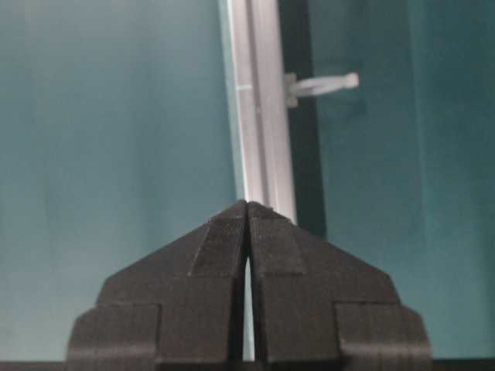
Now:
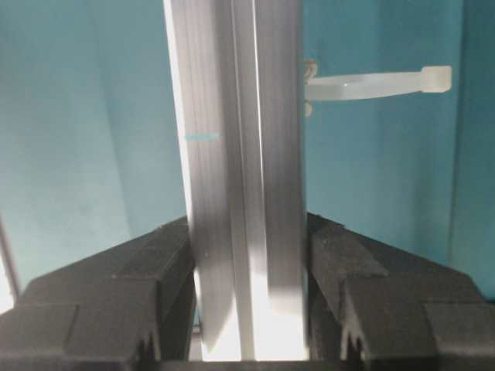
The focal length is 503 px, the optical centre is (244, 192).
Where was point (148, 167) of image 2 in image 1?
[84, 252]
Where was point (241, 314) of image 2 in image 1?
out of view
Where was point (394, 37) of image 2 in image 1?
[414, 72]
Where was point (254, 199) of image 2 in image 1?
moved
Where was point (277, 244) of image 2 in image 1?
moved
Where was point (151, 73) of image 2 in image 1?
[92, 125]
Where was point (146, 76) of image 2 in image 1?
[86, 128]
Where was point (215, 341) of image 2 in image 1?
out of view
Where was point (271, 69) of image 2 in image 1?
moved
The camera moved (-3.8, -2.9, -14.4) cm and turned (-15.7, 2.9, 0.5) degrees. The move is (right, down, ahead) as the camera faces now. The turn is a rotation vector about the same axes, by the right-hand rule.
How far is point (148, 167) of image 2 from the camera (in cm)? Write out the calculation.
In image 1: (84, 252)
Lens distortion: small
Corrected for the turn = (84, 252) rotated by (15.7, -2.9, -0.5) degrees = (54, 115)
Parallax in x = 54 − 148 = -94 px
Pixels from centre = 54 − 244 = -190 px
Depth = (focal length × move right − pixels from centre × move ahead) / parallax = (503 × (-3.8) − (-190) × (-14.4)) / (-94) = (-1911.4 − 2736) / (-94) = -4647.4 / (-94) = 49.4 cm
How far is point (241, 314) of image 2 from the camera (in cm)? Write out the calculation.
In image 1: out of view, so can't triangulate
Depth ≈ 12.7 cm
